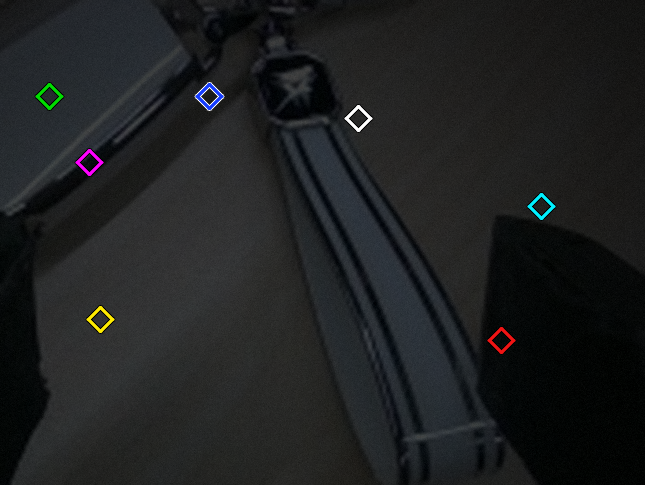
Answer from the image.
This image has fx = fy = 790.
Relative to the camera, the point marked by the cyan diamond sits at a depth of 17.0 cm.
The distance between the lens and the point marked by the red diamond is 9.9 cm.
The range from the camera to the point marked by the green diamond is 14.1 cm.
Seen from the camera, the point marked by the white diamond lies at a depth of 17.0 cm.
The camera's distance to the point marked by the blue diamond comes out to 16.4 cm.
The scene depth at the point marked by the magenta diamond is 13.8 cm.
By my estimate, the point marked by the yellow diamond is 13.8 cm from the camera.
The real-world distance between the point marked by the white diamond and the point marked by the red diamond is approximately 8.2 cm.
